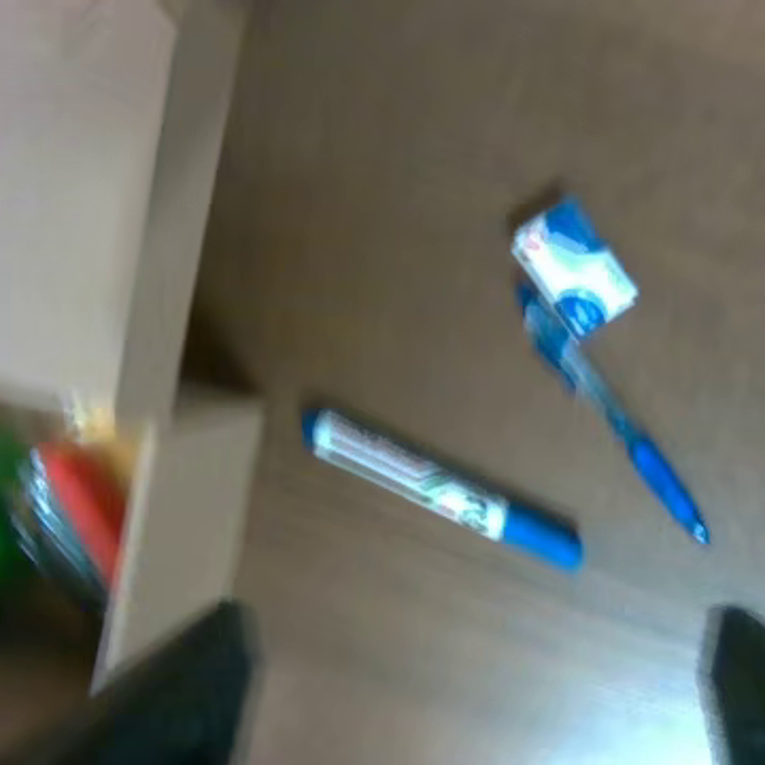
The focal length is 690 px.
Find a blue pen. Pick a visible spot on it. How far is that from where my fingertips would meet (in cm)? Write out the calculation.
Where the fingertips would meet: pixel (481, 634), depth ≈ 9.5 cm
Blue pen: pixel (547, 330), depth ≈ 30.9 cm
Forward = object depth − fingertip depth = 30.9 − 9.5 = 21.4 cm
Right of the fingertips ≈ 2.9 cm
Down from the fingertips ≈ -5.7 cm
Straight-line distance = √(forward² + right² + down²) = √(21.4² + 2.9² + (-5.7)²) = 22.3 cm
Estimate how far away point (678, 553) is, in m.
0.32
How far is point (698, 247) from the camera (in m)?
0.31
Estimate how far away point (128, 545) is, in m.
0.22
